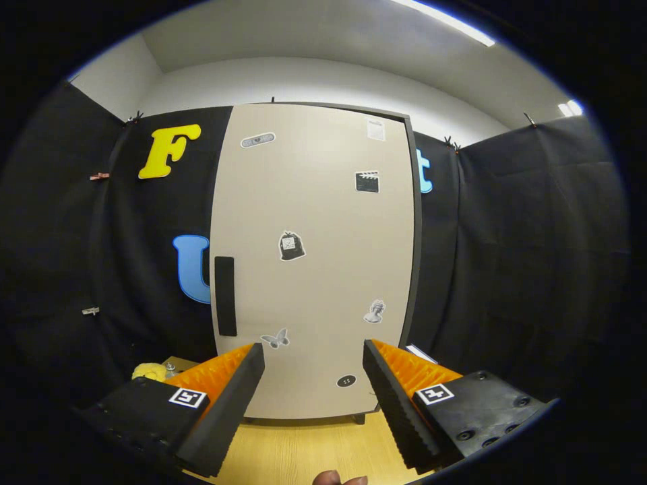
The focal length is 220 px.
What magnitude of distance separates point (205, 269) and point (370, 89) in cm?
134.2

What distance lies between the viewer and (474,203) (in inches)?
36.97

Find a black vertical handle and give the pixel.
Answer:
[225, 295]

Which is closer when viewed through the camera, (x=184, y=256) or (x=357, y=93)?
(x=184, y=256)

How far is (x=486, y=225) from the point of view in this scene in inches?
34.16

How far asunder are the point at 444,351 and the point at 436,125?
1504mm

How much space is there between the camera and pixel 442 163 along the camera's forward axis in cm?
101.3

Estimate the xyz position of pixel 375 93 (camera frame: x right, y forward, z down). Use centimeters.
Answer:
(30.6, 95.7, -97.8)

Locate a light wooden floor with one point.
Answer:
(307, 450)

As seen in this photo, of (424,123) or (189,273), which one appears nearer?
(189,273)

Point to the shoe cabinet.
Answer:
[314,269]

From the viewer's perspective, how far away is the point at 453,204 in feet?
3.347

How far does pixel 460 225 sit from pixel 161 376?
1.459m

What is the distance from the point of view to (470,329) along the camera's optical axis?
2.807 feet

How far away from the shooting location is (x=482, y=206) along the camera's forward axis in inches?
35.13

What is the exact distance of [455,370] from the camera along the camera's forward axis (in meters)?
0.848

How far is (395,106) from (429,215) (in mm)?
741

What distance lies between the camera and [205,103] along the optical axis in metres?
0.757

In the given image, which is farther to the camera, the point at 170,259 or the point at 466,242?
the point at 466,242

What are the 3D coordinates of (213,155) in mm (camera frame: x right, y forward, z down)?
(-413, 713, -387)
